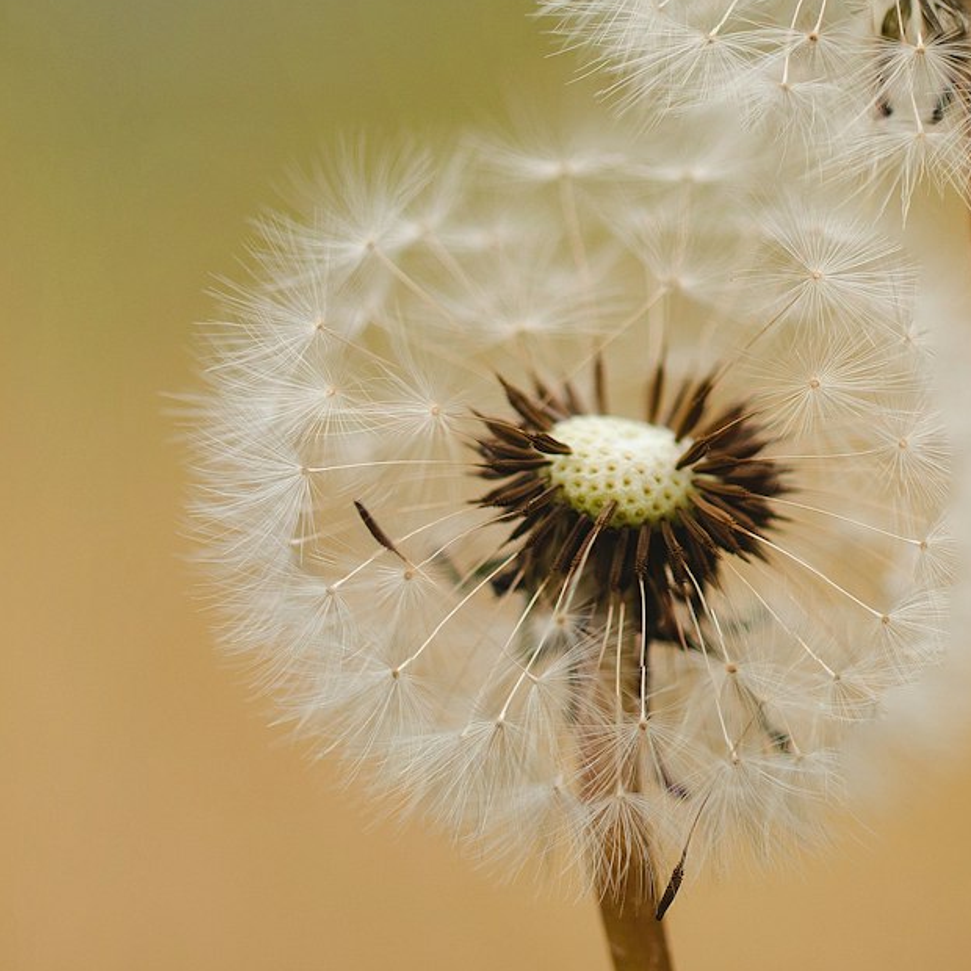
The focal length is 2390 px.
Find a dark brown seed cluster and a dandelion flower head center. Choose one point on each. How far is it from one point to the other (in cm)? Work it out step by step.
Dark brown seed cluster: pixel (627, 550), depth ~ 11.7 cm
Dandelion flower head center: pixel (620, 469), depth ~ 11.6 cm
Gap across the image ~ 0.4 cm
Depth gap = 11.7 - 11.6 = 0.1 cm
Total distance = sqrt(gap across the image**2 + depth gap**2) = sqrt(0.4**2 + 0.1**2) = 0.4 cm
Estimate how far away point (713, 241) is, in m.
0.135
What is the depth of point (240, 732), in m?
0.144
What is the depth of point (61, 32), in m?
0.147
